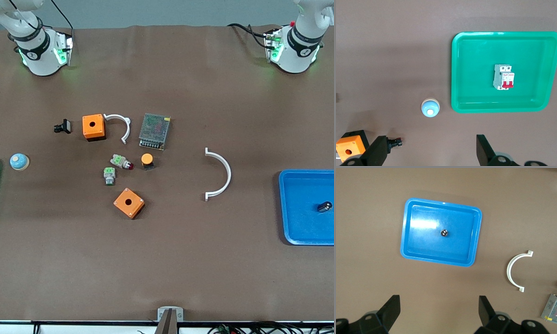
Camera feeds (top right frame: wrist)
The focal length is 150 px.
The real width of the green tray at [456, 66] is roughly 33.2 centimeters.
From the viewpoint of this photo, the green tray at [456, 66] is 46.8 centimeters away.
